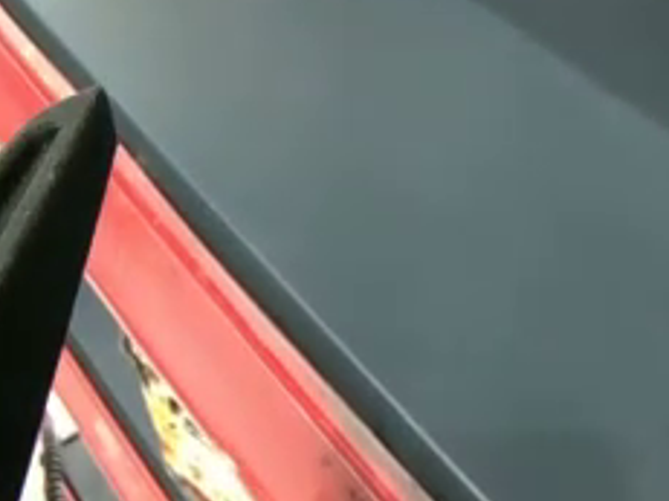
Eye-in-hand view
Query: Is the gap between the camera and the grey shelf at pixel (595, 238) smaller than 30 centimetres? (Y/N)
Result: Y
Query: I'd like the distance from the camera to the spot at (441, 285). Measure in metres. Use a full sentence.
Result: Seen from the camera, the spot at (441, 285) lies at a depth of 0.247 metres.
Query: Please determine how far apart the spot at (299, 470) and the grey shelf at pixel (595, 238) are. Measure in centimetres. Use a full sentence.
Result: The vector from the spot at (299, 470) to the grey shelf at pixel (595, 238) has a length of 9.8 centimetres.
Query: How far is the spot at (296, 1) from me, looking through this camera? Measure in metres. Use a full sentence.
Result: The distance from the camera to the spot at (296, 1) is 0.330 metres.
